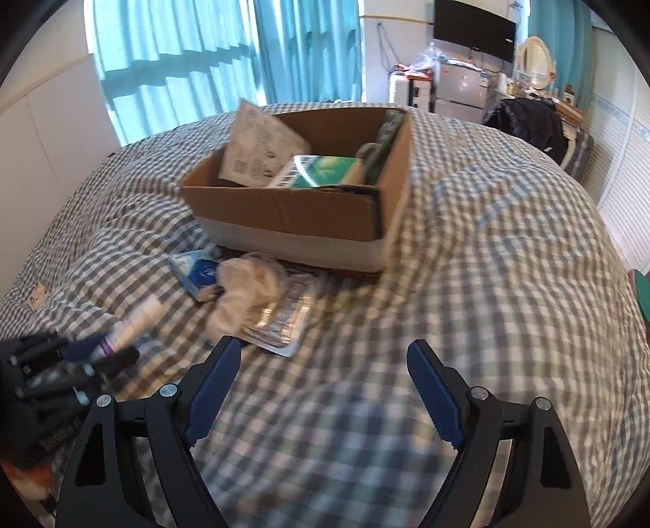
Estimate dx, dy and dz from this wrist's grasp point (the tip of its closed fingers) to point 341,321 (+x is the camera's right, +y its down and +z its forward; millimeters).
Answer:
(14, 6, 89)

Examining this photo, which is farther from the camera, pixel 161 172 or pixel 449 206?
pixel 161 172

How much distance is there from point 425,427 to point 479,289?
120 millimetres

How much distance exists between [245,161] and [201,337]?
0.187 m

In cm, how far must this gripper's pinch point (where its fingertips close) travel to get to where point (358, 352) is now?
6.3

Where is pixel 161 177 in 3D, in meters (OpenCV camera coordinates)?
(-0.300, -0.176, 0.367)

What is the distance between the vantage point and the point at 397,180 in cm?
20.8

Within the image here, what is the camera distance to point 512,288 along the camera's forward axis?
0.536 ft

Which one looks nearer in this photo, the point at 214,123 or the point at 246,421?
the point at 246,421

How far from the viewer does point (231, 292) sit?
22.2 centimetres

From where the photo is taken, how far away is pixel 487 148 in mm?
415

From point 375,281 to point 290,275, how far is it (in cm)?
8.7

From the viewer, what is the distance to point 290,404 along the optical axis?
0.523 ft

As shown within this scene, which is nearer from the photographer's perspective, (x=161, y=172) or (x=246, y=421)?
(x=246, y=421)

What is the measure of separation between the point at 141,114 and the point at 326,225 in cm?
126.2

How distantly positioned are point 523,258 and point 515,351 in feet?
0.397

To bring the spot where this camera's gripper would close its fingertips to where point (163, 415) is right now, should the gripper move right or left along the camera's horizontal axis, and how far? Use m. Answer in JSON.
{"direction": "left", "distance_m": 0.050}

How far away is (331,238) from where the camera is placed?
0.208m

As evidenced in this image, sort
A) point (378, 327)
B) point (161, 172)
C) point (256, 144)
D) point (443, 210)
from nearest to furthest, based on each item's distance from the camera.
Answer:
point (378, 327) → point (256, 144) → point (443, 210) → point (161, 172)

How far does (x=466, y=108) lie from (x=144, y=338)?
2.094 meters

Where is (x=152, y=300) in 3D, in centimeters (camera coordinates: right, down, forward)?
(-13.4, 2.2, 16.2)

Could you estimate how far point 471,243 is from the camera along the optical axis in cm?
24.0

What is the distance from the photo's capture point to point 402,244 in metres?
0.268

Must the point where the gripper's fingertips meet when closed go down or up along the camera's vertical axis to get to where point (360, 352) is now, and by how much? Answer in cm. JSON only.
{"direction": "down", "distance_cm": 2.4}

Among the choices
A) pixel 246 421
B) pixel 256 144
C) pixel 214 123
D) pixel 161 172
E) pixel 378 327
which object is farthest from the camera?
pixel 214 123

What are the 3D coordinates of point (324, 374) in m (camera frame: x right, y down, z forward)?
(0.000, 0.079, 0.183)

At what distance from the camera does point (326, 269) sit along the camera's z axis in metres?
0.255
